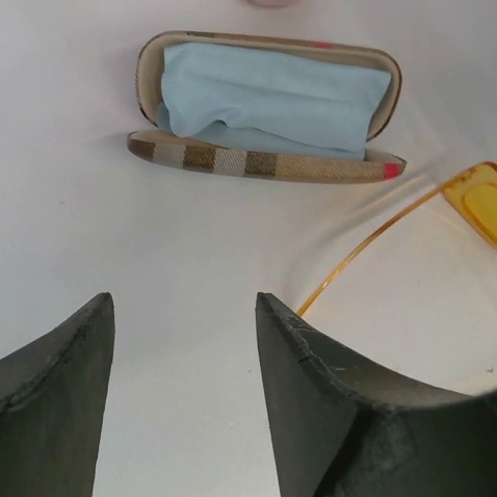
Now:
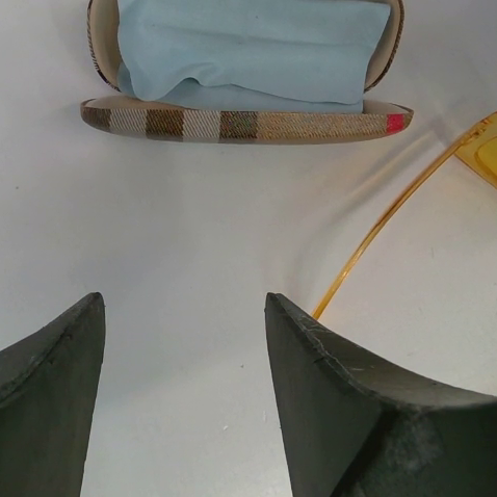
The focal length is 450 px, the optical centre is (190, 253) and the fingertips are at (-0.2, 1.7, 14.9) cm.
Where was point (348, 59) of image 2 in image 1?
[354, 114]
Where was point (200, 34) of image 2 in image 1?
[230, 85]
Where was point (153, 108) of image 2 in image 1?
[190, 145]
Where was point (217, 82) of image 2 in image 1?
[242, 125]
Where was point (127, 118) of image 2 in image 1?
[168, 151]
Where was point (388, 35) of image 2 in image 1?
[388, 97]
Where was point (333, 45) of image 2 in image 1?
[341, 101]
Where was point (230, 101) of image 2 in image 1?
[252, 141]
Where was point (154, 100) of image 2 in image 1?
[187, 136]
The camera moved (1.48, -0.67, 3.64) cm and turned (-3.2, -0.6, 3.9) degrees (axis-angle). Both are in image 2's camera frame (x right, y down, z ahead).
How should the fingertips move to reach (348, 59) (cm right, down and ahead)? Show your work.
Match in image 1: (354, 114)
Lens distortion: small
Without the rotation = (354, 114) rotated by (3.2, 0.6, -3.9) degrees = (352, 74)
Disparity in y = 74 - 59 = 15 px
Pixels from centre = 74 - 253 = -179 px
Depth = (focal length · move down - pixels from centre · move ahead) / disparity = (450 · (-0.67) - (-179) · 3.64) / 15 = (-301.5 - (-651.56)) / 15 = 350.06 / 15 = 23.3 cm
Right of the camera = (x - centre x) · depth / focal length = (348 - 190) · 23.3 / 450 = 8.2 cm
Down from the camera = (y - centre y) · depth / focal length = (59 - 253) · 23.3 / 450 = -10.0 cm
Offset = (right, down, depth) - fingertips = (8.2, -10.0, 23.3) - (-0.2, 1.7, 14.9) = (8.4, -11.7, 8.4) cm
Between the fingers? no
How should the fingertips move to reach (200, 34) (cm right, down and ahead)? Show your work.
Match in image 1: (230, 85)
Lens distortion: small
Without the rotation = (230, 85) rotated by (3.2, 0.6, -3.9) degrees = (223, 53)
Disparity in x = 223 - 200 = 23 px
Pixels from centre = 223 - 190 = 33 px
Depth = (focal length · move right - pixels from centre · move ahead) / disparity = (450 · 1.48 - 33 · 3.64) / 23 = (666 - 120.12) / 23 = 545.88 / 23 = 23.7 cm
Right of the camera = (x - centre x) · depth / focal length = (200 - 190) · 23.7 / 450 = 0.5 cm
Down from the camera = (y - centre y) · depth / focal length = (34 - 253) · 23.7 / 450 = -11.5 cm
Offset = (right, down, depth) - fingertips = (0.5, -11.5, 23.7) - (-0.2, 1.7, 14.9) = (0.7, -13.2, 8.8) cm
Between the fingers? no
